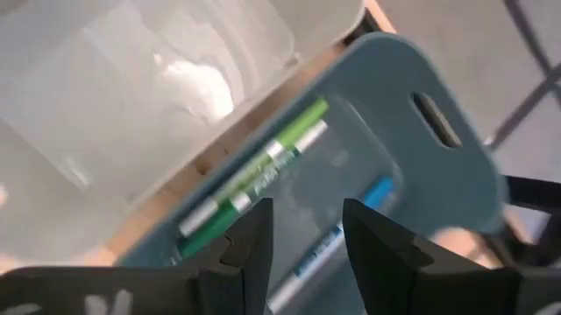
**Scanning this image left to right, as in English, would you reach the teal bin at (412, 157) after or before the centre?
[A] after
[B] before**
A

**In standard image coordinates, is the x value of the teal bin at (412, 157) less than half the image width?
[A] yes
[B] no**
B

